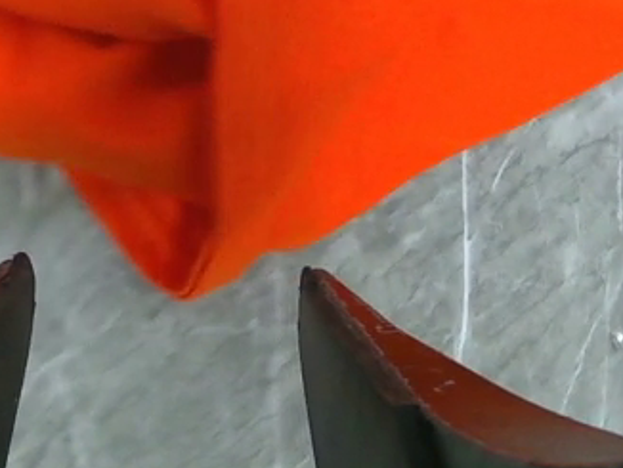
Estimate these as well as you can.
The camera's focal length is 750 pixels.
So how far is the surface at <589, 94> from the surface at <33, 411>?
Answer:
Roughly 237 mm.
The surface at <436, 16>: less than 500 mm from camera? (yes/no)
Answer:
Yes.
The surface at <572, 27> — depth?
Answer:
Roughly 274 mm.
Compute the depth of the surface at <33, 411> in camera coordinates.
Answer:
Roughly 233 mm.
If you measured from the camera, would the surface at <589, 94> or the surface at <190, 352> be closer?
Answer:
The surface at <190, 352>.
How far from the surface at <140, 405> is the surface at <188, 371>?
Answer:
Roughly 20 mm.
